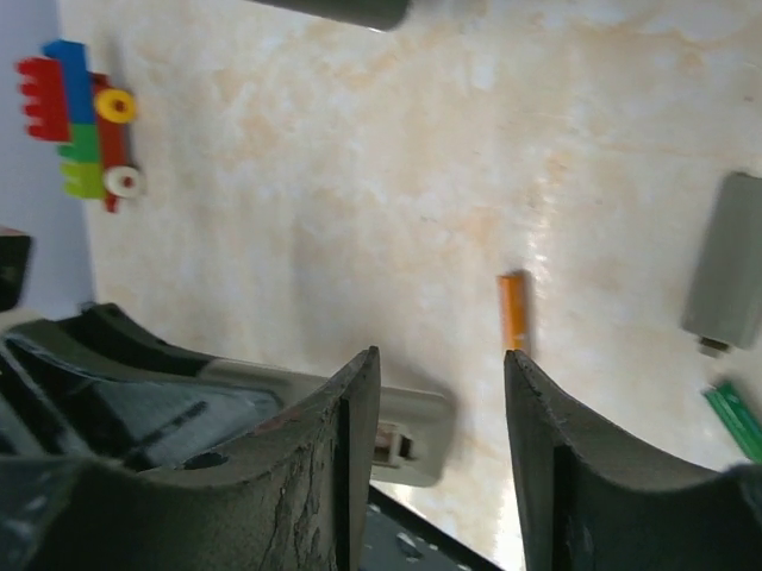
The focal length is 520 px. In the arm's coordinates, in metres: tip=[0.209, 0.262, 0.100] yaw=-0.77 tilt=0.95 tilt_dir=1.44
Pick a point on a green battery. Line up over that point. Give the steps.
Green battery: pixel (730, 407)
Spot straight below the gripper: (579, 312)
Error right in the picture ≈ 0.060 m
Error up in the picture ≈ -0.025 m
Picture right, in the arm's axes = (cos(yaw), sin(yaw)) = (cos(-0.77), sin(-0.77)) = (0.718, -0.696)
Picture up, in the arm's axes = (-sin(yaw), cos(yaw)) = (0.696, 0.718)
Move = error right × picture right + error up × picture up = 0.060 × (0.718, -0.696) + (-0.025) × (0.696, 0.718) = (0.026, -0.060) m
Goal = tip + move = (0.209, 0.262) + (0.026, -0.060) = (0.235, 0.202) m
Distance to move = √(0.026² + (-0.060)²) = 0.065 m
Lined up to begin with (within 0.02 m)? 0.065 ≥ 0.02, so no
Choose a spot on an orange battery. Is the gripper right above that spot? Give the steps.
Orange battery: pixel (512, 282)
Spot straight below the gripper: (579, 312)
Error right in the picture ≈ -0.029 m
Error up in the picture ≈ 0.011 m
Picture right, in the arm's axes = (cos(yaw), sin(yaw)) = (cos(-0.77), sin(-0.77)) = (0.718, -0.696)
Picture up, in the arm's axes = (-sin(yaw), cos(yaw)) = (0.696, 0.718)
Move = error right × picture right + error up × picture up = -0.029 × (0.718, -0.696) + 0.011 × (0.696, 0.718) = (-0.013, 0.028) m
Goal = tip + move = (0.209, 0.262) + (-0.013, 0.028) = (0.196, 0.290) m
Distance to move = √((-0.013)² + 0.028²) = 0.031 m
Lined up (within 0.02 m)? 0.031 ≥ 0.02, so no
